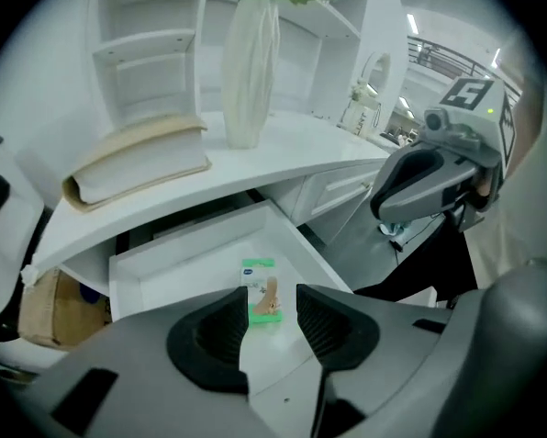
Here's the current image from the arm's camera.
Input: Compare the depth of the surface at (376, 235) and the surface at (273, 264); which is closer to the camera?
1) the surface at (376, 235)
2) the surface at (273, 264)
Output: 2
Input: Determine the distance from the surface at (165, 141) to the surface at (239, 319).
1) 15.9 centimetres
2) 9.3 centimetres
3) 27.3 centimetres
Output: 1
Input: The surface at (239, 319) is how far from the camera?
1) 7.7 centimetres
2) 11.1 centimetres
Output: 1
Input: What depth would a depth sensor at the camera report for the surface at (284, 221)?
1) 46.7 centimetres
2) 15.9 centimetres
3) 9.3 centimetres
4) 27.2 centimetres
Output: 4
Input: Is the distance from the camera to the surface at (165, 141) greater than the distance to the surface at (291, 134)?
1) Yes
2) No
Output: 2
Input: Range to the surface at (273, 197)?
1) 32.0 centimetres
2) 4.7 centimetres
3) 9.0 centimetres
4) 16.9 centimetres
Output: 1
